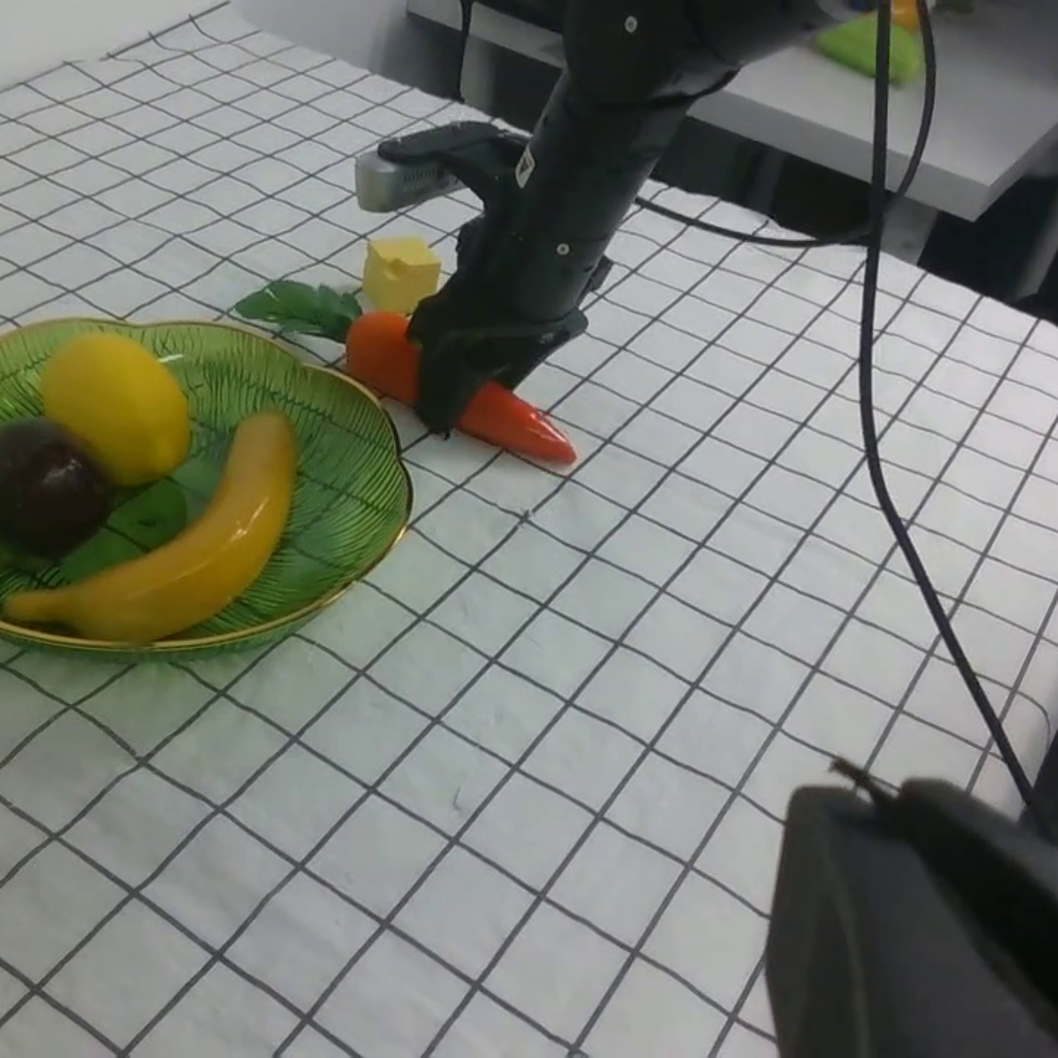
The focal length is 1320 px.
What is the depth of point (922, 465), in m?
0.785
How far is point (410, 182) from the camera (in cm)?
66.4
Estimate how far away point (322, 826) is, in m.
0.531
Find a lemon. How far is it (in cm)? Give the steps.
Position in the image: (113, 398)
Edges: (62, 348), (179, 463)
Span in the image = sqrt((179 - 62)^2 + (463 - 348)^2) = 164 px
Physical span: about 7.8 cm
Distance from the camera = focal length * physical span / span in the image = 1320 * 7.8 / 164 = 62.8 cm
